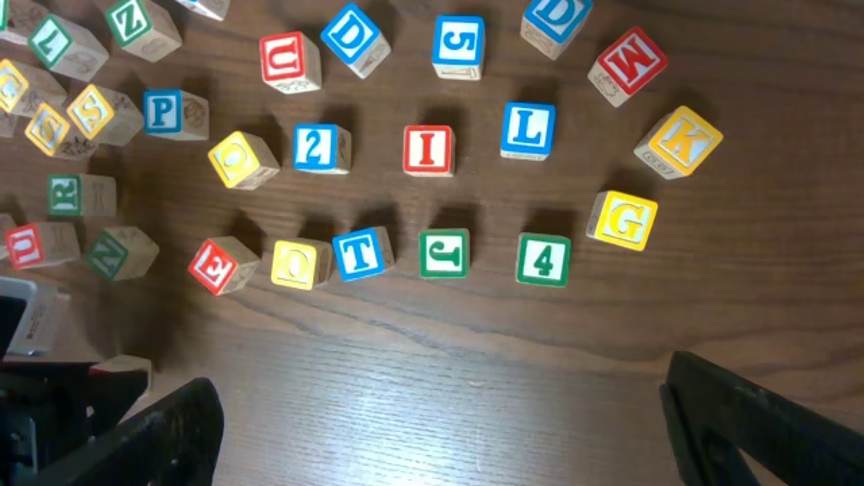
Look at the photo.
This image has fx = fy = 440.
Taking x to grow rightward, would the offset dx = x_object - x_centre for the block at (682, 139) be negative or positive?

positive

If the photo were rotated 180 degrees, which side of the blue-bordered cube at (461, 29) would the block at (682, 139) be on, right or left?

left

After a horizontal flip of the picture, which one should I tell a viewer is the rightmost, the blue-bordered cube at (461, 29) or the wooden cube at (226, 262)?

the wooden cube

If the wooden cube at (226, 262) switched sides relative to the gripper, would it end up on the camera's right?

yes

